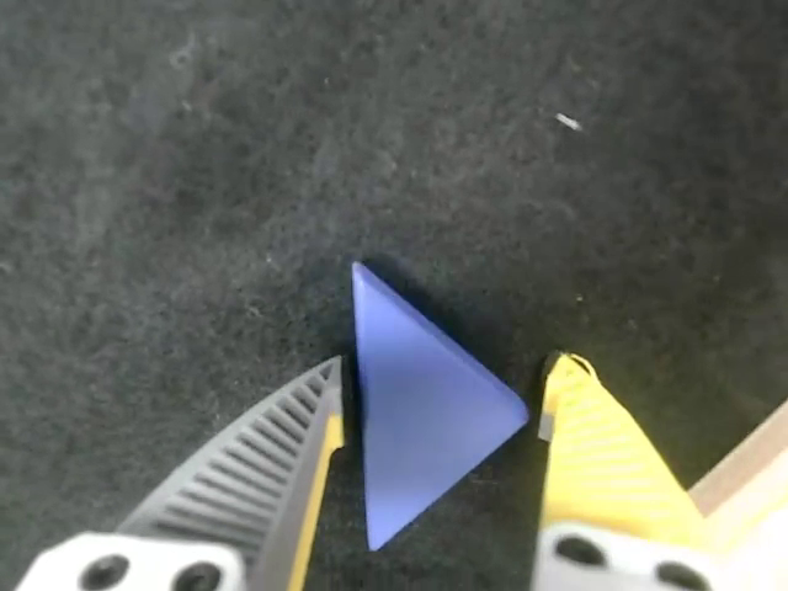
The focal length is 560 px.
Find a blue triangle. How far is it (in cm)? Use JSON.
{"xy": [438, 413], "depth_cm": 11.0}
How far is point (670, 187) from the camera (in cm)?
10.2
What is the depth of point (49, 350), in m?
0.111
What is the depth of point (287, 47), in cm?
9.1
